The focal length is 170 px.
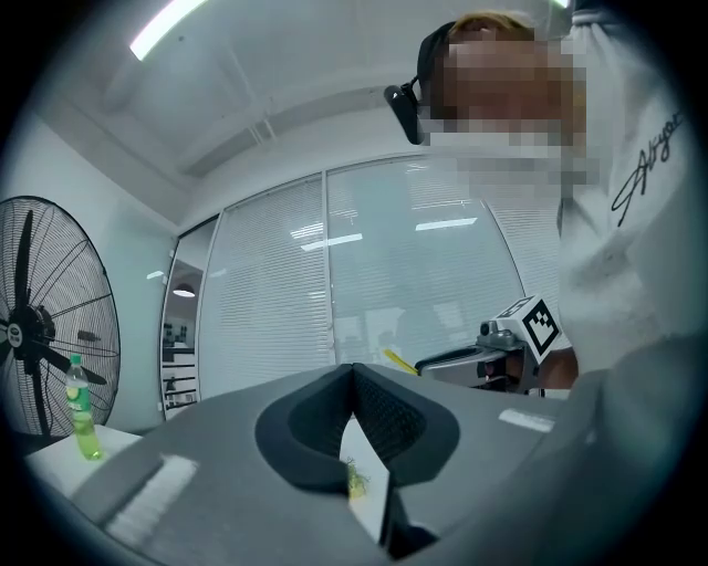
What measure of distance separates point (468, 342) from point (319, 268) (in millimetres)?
895

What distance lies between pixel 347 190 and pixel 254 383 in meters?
1.420

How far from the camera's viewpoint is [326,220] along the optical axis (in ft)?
3.507

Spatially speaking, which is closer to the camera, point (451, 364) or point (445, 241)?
point (451, 364)

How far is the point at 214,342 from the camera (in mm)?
963

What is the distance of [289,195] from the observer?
4.097 ft

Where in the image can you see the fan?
(44,321)

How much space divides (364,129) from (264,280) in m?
1.745

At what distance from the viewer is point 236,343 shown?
3.041ft

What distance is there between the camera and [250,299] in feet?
3.297

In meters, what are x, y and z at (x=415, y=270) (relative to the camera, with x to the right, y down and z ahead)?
(0.325, -0.063, 0.862)

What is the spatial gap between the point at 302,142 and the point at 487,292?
2185 mm

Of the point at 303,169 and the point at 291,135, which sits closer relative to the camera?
the point at 303,169

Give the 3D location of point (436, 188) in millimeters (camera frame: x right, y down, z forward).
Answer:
(571, -655, 1011)

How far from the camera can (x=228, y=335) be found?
0.955 metres

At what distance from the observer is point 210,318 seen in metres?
1.028

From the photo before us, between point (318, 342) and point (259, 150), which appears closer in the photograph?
point (318, 342)

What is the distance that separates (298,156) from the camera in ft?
4.580
